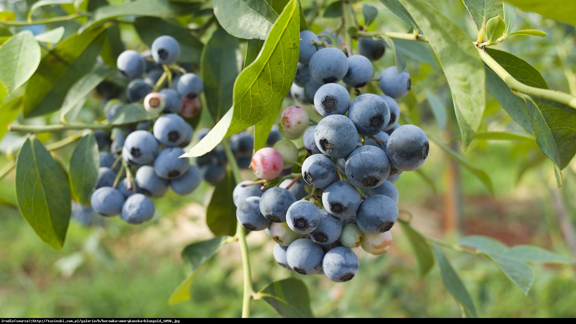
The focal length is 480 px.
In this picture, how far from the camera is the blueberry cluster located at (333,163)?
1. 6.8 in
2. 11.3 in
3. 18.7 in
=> 1. 6.8 in
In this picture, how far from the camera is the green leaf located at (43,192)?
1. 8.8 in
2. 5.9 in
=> 1. 8.8 in
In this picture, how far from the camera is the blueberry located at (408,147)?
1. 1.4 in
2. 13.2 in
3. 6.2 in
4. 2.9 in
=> 3. 6.2 in
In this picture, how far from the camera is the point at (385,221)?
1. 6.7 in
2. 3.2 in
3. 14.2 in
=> 1. 6.7 in
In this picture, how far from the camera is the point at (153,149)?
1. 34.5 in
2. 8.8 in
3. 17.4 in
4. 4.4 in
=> 2. 8.8 in
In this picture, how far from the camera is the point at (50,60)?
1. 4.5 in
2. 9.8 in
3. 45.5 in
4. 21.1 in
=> 2. 9.8 in
